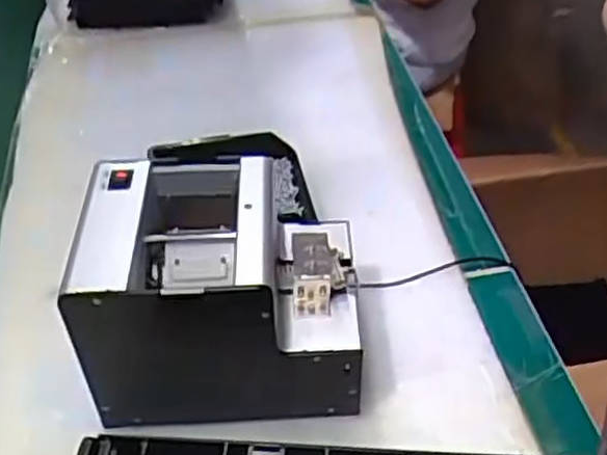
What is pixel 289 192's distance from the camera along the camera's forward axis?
658 millimetres

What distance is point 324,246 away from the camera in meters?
0.507

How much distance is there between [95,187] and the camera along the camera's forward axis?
503mm

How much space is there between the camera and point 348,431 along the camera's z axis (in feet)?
1.669

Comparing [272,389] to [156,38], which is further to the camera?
[156,38]

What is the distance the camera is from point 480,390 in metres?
0.539

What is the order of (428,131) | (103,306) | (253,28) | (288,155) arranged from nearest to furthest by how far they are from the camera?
(103,306) < (288,155) < (428,131) < (253,28)

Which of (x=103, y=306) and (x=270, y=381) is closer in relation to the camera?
(x=103, y=306)

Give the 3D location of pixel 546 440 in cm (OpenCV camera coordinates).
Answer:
(16.9, 14.9, 50.9)

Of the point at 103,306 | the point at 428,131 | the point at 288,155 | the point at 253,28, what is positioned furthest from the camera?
the point at 253,28

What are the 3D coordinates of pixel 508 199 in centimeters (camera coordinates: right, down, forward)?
(36.4, -4.9, 129.6)

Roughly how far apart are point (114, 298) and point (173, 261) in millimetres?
59

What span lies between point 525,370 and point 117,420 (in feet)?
0.992

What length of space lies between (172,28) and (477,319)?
22.34 inches

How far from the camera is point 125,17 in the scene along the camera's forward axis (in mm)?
951

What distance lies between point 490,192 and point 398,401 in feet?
2.669

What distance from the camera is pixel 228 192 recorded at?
0.530m

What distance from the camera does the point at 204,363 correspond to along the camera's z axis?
0.476 metres

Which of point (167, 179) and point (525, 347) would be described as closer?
point (167, 179)

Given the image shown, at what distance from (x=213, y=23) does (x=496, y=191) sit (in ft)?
1.904

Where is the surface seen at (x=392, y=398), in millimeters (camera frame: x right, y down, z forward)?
(64, 122, 526)

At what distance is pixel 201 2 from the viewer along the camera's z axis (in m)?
0.947

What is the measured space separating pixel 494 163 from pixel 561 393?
77.2 cm
